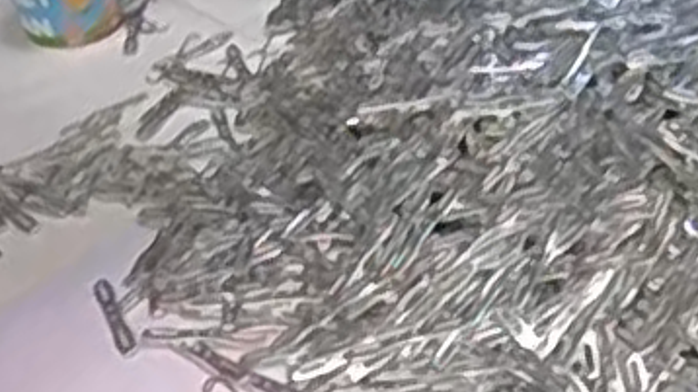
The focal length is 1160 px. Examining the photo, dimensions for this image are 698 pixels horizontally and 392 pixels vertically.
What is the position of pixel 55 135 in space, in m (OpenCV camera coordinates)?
(-0.209, -0.043, 0.853)

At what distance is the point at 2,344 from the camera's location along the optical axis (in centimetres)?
70.1

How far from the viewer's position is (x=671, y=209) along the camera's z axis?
63.5 cm

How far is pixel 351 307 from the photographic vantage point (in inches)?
26.05

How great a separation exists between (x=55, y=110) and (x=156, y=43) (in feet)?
0.36

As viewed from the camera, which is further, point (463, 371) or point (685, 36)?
point (685, 36)

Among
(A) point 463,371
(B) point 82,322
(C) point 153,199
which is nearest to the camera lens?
(A) point 463,371

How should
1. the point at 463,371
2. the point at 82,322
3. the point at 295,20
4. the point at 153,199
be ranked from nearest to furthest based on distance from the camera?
1. the point at 463,371
2. the point at 82,322
3. the point at 153,199
4. the point at 295,20

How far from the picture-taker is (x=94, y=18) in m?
0.94

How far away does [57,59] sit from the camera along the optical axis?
93.6 cm

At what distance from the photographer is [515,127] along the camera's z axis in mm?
711

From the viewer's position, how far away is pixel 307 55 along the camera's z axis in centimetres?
88.9

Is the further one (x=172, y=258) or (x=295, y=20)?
(x=295, y=20)

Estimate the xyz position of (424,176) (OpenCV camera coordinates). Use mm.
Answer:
(46, -12, 709)

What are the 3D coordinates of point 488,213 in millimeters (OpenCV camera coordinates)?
(81, 10, 670)

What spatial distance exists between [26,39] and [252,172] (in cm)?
29.8

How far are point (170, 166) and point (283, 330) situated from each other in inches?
7.47

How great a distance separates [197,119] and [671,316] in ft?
1.29

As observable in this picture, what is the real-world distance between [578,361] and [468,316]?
0.211 ft

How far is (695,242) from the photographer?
612mm

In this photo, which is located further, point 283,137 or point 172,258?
point 283,137

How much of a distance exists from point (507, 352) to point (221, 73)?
0.38 m

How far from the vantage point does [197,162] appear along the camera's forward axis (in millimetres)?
807
